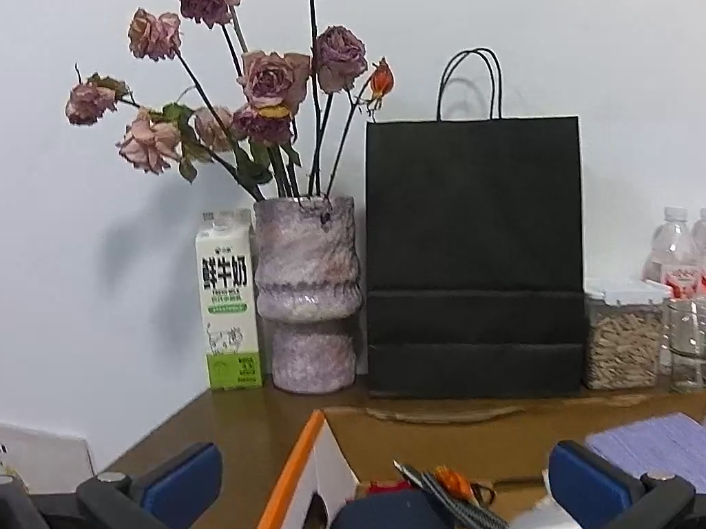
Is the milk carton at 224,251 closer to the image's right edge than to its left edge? no
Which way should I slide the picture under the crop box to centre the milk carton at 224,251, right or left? right
